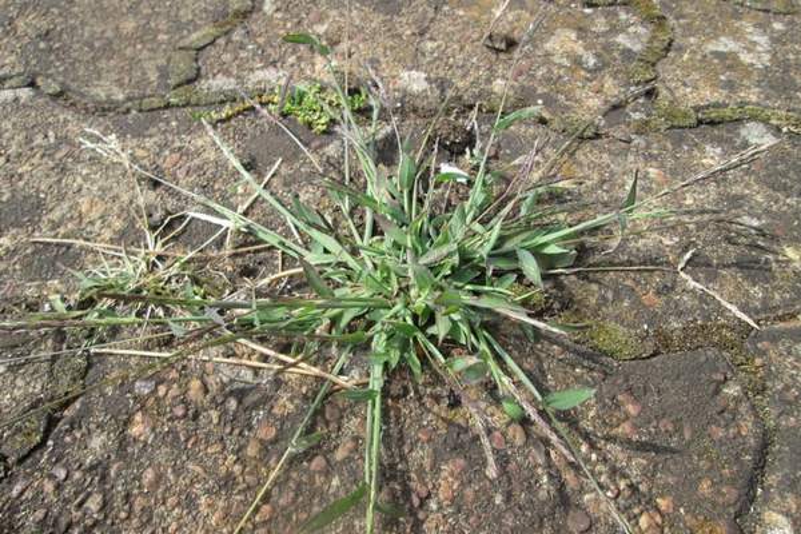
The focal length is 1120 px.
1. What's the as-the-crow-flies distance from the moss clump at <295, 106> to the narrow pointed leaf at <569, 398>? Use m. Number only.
0.247
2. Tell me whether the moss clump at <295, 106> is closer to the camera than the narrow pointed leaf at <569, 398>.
No
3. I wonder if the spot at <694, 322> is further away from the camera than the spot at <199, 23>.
No
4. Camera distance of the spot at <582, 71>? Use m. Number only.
0.642
